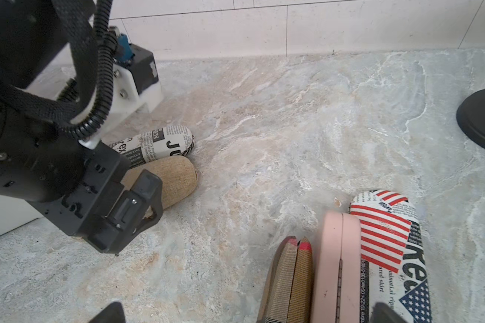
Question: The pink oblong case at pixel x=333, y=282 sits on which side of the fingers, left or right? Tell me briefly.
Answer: Right, that's it.

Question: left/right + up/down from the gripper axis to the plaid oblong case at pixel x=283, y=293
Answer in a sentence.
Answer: Move 2.9 cm to the right and 7.6 cm down.

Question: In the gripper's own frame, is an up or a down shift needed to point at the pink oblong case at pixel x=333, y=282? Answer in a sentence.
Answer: For pointing at the pink oblong case at pixel x=333, y=282, the required vertical shift in the end effector's frame is down.

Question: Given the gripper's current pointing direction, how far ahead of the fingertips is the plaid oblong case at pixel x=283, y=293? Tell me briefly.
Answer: Estimated 7.0 cm.

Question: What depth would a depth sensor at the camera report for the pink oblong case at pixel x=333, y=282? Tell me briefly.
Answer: 18.2 cm or so.

